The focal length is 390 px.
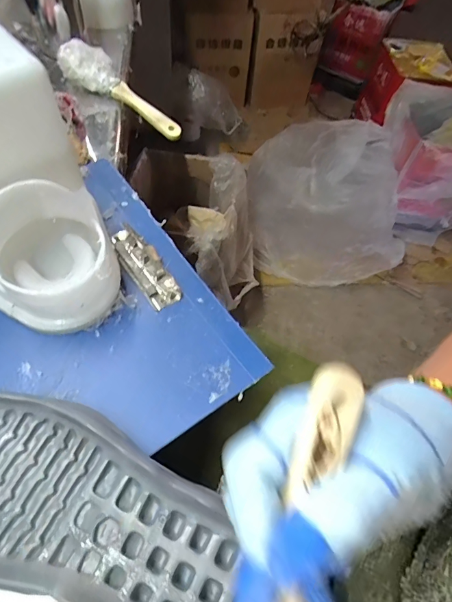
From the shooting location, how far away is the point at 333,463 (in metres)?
0.155

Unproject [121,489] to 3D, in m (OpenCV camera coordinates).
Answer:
(-0.071, 0.128, 0.264)

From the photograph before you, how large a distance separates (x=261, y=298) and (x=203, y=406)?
0.892 metres

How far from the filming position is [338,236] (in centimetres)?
117.6

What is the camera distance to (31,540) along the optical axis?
0.821 ft

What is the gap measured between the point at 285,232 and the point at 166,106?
68.3cm

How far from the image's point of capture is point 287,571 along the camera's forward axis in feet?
0.441

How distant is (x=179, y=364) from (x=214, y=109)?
1.254m

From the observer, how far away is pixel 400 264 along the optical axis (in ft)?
4.288

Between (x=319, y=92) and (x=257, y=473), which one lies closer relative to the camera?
(x=257, y=473)

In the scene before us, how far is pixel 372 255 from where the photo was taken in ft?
4.106

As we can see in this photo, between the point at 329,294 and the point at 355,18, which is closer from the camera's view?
the point at 329,294

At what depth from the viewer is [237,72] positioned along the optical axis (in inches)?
61.56

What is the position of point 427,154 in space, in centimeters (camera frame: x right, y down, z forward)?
(61.5, -44.9, 119.2)

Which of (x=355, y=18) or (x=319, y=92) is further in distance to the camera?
(x=319, y=92)

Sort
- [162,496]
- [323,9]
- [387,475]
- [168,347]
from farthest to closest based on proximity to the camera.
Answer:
[323,9] → [168,347] → [162,496] → [387,475]

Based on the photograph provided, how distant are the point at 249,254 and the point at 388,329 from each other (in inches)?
20.17

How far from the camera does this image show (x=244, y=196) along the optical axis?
97.3cm

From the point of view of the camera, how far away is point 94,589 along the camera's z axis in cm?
22.6

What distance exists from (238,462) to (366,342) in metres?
1.108

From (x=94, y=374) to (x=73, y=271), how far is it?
0.089 metres

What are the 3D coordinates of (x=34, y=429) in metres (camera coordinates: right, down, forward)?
(-0.141, 0.095, 0.287)

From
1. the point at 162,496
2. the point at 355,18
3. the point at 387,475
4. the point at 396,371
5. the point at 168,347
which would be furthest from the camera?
the point at 355,18
